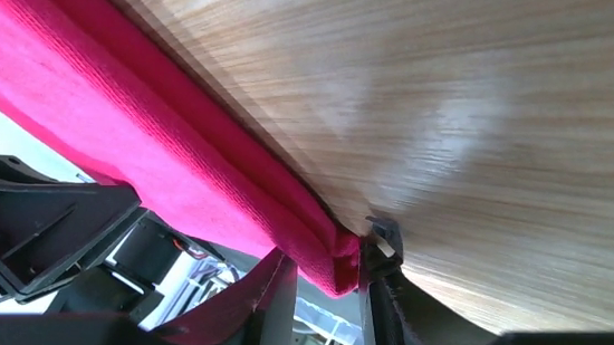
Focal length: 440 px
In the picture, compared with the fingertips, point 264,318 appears lower.
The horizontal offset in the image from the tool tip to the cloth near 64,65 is 2.2 in to the left.
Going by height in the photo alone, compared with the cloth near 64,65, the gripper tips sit lower.
